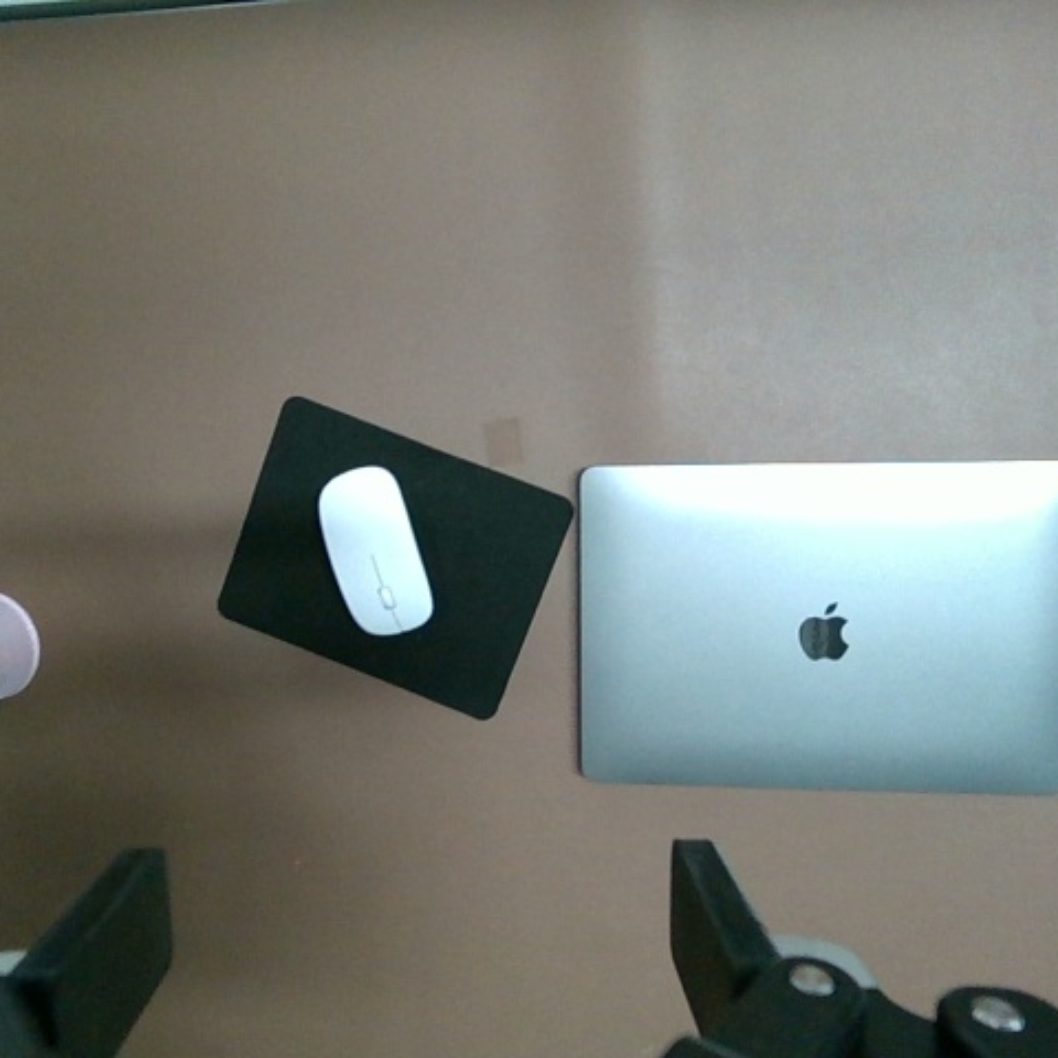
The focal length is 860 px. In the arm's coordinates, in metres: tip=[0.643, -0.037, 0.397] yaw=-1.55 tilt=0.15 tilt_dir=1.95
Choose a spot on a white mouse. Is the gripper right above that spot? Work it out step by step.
White mouse: at (375, 560)
Spot straight below the gripper: (549, 546)
Offset right in the picture: about -0.110 m
Offset up in the picture: about -0.006 m
Picture right, in the arm's axes = (cos(yaw), sin(yaw)) = (cos(-1.55), sin(-1.55)) = (0.021, -1.000)
Picture up, in the arm's axes = (-sin(yaw), cos(yaw)) = (1.000, 0.021)
Move = offset right * picture right + offset up * picture up = -0.110 * (0.021, -1.000) + (-0.006) * (1.000, 0.021) = (-0.008, 0.110) m
Target = tip + move = (0.643, -0.037) + (-0.008, 0.110) = (0.635, 0.073) m
Length of the move = sqrt((-0.008)^2 + 0.110^2) = 0.110 m
Lined up (within 0.02 m)? 0.110 >= 0.02, so no
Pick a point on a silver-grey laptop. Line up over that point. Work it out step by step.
Silver-grey laptop: at (816, 627)
Spot straight below the gripper: (549, 546)
Offset right in the picture: about 0.169 m
Offset up in the picture: about -0.051 m
Picture right, in the arm's axes = (cos(yaw), sin(yaw)) = (cos(-1.55), sin(-1.55)) = (0.021, -1.000)
Picture up, in the arm's axes = (-sin(yaw), cos(yaw)) = (1.000, 0.021)
Move = offset right * picture right + offset up * picture up = 0.169 * (0.021, -1.000) + (-0.051) * (1.000, 0.021) = (-0.047, -0.170) m
Target = tip + move = (0.643, -0.037) + (-0.047, -0.170) = (0.596, -0.207) m
Length of the move = sqrt((-0.047)^2 + (-0.170)^2) = 0.176 m
Lined up already (within 0.02 m)? 0.176 >= 0.02, so no
